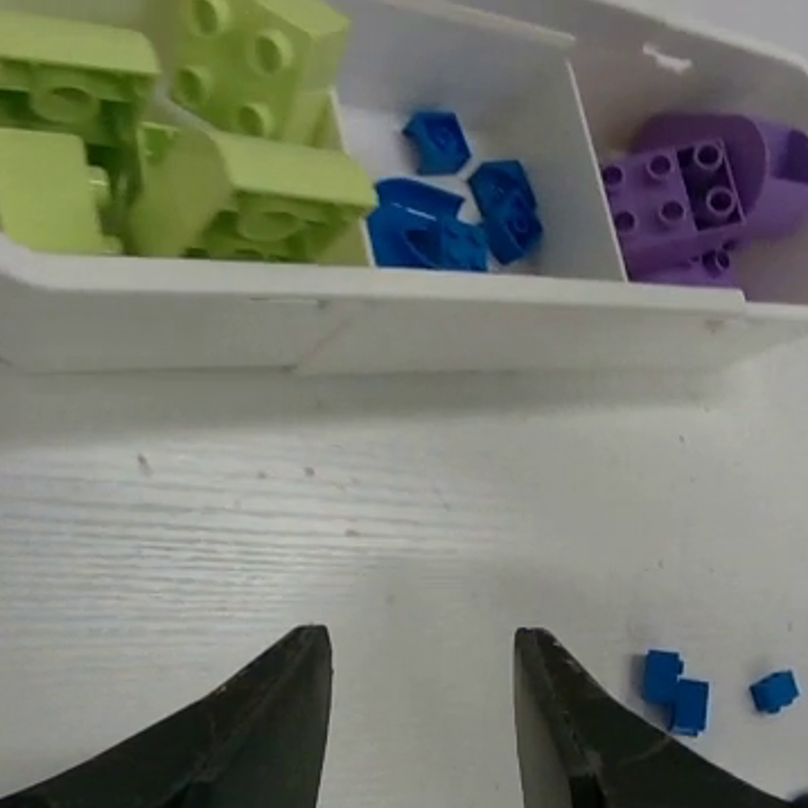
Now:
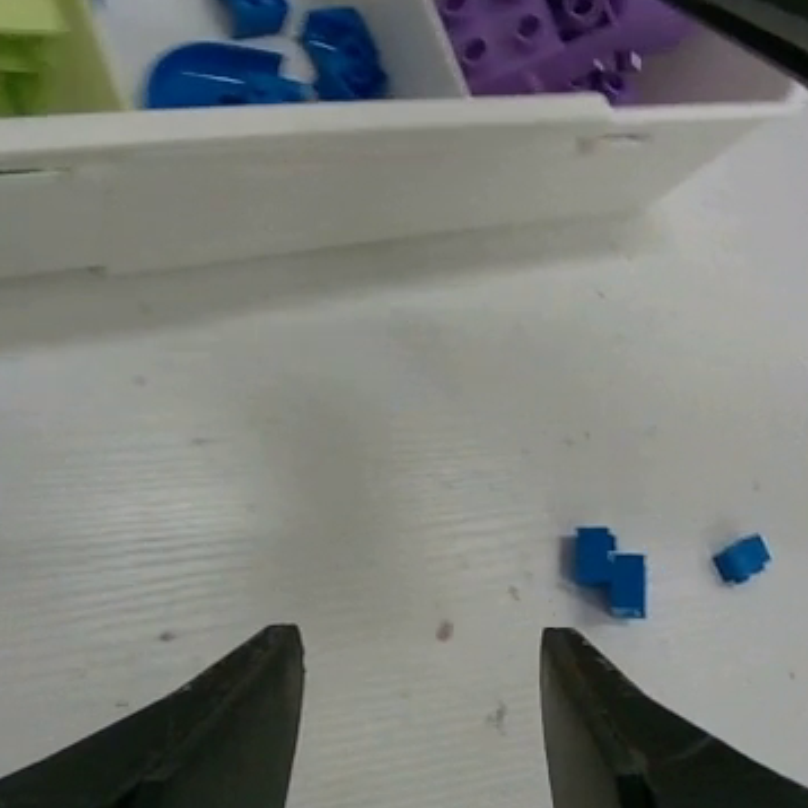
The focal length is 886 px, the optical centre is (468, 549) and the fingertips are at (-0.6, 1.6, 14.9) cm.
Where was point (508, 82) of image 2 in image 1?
[650, 253]
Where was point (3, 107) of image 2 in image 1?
[290, 244]
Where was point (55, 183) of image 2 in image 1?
[305, 309]
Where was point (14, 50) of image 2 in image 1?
[324, 210]
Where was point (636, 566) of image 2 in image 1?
[699, 692]
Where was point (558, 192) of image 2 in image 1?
[666, 350]
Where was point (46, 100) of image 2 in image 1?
[327, 241]
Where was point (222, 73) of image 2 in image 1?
[419, 208]
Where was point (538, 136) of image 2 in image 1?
[686, 319]
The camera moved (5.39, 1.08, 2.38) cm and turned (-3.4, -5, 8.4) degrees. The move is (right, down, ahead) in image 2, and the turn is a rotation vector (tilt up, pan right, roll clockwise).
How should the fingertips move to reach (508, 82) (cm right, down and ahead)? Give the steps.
Same point in image 1: (650, 253)
Lens distortion: small
Without the rotation = (650, 253) rotated by (3.4, 5, -8.4) degrees = (686, 156)
Parallax in x = 686 - 508 = 178 px
Pixels from centre = 686 - 468 = 218 px
Depth = (focal length * move right - pixels from centre * move ahead) / parallax = (886 * 5.39 - 218 * 2.38) / 178 = (4775.54 - 518.84) / 178 = 4256.7 / 178 = 23.9 cm
Right of the camera = (x - centre x) * depth / focal length = (508 - 468) * 23.9 / 886 = 1.1 cm
Down from the camera = (y - centre y) * depth / focal length = (82 - 549) * 23.9 / 886 = -12.6 cm
From the fingertips = (right, down, depth) - fingertips = (1.1, -12.6, 23.9) - (-0.6, 1.6, 14.9) = (1.7, -14.2, 9.0) cm
Between the fingers? no
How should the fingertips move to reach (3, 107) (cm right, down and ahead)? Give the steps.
Same point in image 1: (290, 244)
Lens distortion: small
Without the rotation = (290, 244) rotated by (3.4, 5, -8.4) degrees = (320, 214)
Parallax in x = 320 - 3 = 317 px
Pixels from centre = 320 - 468 = -148 px
Depth = (focal length * move right - pixels from centre * move ahead) / parallax = (886 * 5.39 - (-148) * 2.38) / 317 = (4775.54 - (-352.24)) / 317 = 5127.78 / 317 = 16.2 cm
Right of the camera ≈ -8.6 cm
Down from the camera ≈ -8.2 cm
From the fingertips = (right, down, depth) - fingertips = (-8.6, -8.2, 16.2) - (-0.6, 1.6, 14.9) = (-8.0, -9.8, 1.3) cm
Between the fingers? no
